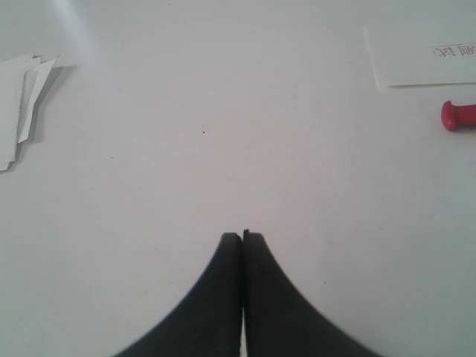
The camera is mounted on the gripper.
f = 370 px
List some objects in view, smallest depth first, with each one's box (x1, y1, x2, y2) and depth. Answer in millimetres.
red plastic handle: [442, 101, 476, 131], 271 mm
white paper: [364, 16, 476, 86], 340 mm
white paper: [18, 60, 55, 143], 410 mm

